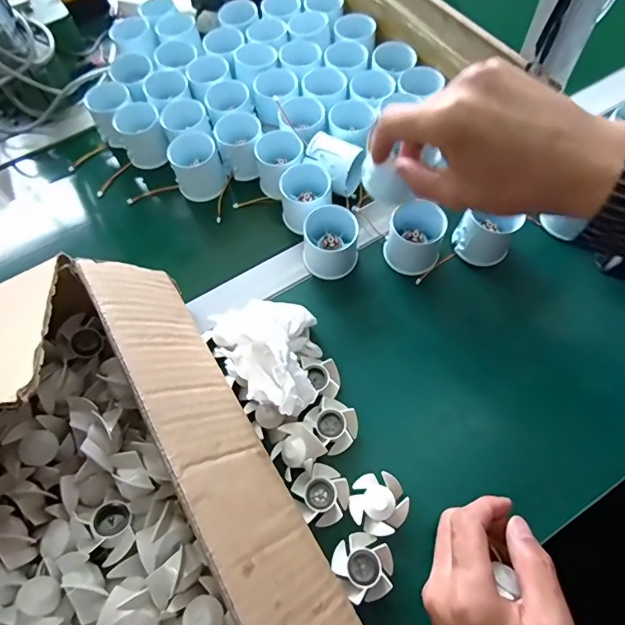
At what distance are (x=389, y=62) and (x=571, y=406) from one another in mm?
444

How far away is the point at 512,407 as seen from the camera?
42.6 cm

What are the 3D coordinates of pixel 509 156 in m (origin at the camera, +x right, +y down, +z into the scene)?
(0.112, -0.088, 0.253)

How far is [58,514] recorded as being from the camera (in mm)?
306

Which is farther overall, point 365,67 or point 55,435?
point 365,67

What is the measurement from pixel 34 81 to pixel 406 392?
0.57m

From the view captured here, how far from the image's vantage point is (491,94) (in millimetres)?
248

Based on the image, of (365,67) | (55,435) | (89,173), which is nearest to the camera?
(55,435)

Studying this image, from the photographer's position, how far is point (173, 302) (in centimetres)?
36.8

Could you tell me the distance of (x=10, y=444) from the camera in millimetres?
314

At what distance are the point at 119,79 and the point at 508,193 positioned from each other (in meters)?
0.50

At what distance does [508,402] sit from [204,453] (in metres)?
0.29

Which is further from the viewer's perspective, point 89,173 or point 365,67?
point 89,173

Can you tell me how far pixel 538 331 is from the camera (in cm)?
45.1

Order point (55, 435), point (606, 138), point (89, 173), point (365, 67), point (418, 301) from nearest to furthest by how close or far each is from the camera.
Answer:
point (606, 138) → point (55, 435) → point (418, 301) → point (365, 67) → point (89, 173)

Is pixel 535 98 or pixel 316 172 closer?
pixel 535 98

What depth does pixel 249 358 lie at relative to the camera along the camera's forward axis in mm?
363

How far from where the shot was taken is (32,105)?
564mm

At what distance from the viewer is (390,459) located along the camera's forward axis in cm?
37.6

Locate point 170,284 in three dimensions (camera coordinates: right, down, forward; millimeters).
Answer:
(-122, -24, 383)

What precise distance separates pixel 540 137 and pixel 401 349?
214mm

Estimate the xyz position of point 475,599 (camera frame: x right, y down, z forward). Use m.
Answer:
(0.095, 0.167, 0.260)

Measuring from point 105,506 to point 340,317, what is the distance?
0.24 meters
